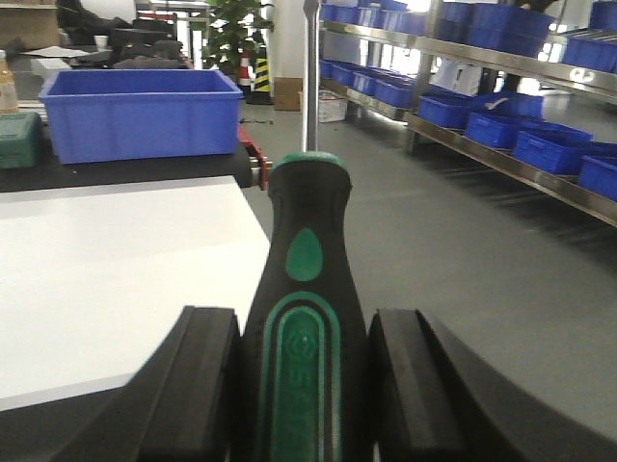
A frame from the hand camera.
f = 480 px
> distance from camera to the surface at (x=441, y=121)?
3362 mm
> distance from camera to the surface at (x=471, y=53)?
2943 mm
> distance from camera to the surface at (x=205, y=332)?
98 mm
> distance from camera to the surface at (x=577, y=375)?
1730 mm
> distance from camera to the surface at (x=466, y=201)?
3142 mm
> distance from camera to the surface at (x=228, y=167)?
1286 mm
